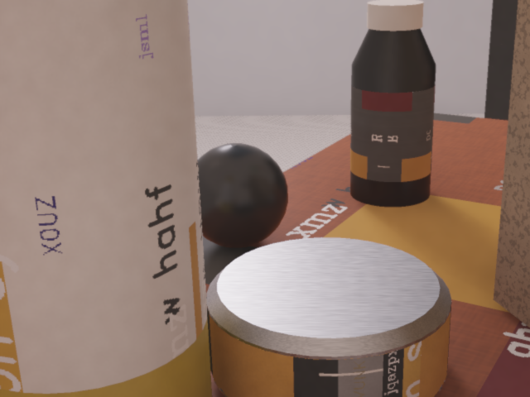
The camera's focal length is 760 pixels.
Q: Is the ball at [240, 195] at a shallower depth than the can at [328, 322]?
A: Nope
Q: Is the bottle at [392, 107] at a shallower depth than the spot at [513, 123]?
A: Nope
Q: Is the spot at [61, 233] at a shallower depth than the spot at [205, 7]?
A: Yep
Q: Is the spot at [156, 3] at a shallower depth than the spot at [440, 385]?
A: Yep
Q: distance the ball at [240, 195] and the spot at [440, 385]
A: 5.3 in
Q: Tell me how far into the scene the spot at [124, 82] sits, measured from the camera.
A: 7.1 in
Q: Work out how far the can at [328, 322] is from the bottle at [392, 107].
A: 7.7 in
